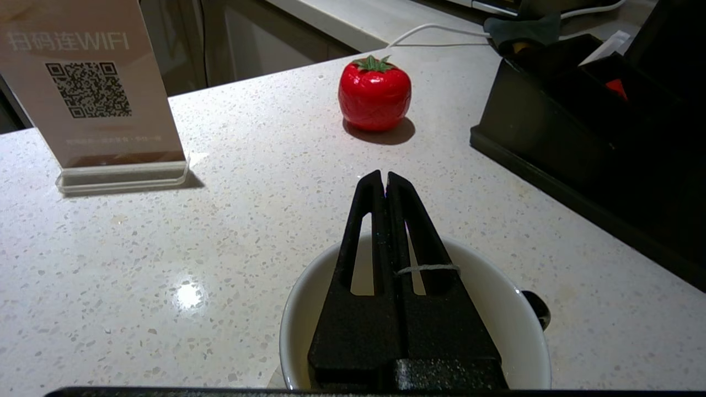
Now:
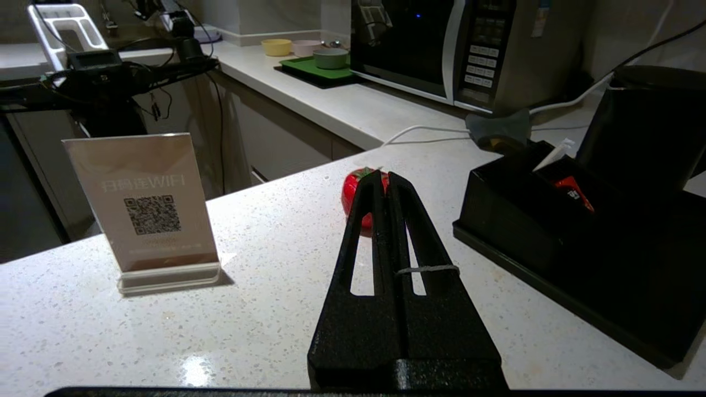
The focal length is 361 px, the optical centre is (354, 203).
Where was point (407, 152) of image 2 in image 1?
[415, 55]
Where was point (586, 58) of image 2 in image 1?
out of view
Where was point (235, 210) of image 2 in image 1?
[209, 107]
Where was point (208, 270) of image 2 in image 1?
[172, 170]
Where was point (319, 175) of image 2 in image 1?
[311, 73]
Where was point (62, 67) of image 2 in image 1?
out of view
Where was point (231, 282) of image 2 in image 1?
[201, 185]
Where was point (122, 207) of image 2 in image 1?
[46, 75]
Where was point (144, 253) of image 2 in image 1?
[87, 144]
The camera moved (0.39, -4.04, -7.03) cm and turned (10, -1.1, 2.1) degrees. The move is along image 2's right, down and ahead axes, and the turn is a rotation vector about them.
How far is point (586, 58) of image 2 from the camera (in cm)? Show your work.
Same point in image 1: out of view, so can't triangulate
Depth by eye: about 86.6 cm
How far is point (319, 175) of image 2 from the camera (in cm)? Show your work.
Same point in image 1: (311, 73)
Lens distortion: small
Without the rotation = (311, 73) rotated by (-10, 1.1, -2.1) degrees = (316, 142)
Disparity in y = 142 - 175 = -33 px
Pixels from centre = 142 - 203 = -61 px
Depth = (focal length * move down - pixels from centre * move ahead) / disparity = (361 * (-4.04) - (-61) * (-7.03)) / (-33) = (-1458.44 - 428.83) / (-33) = -1887.27 / (-33) = 57.2 cm
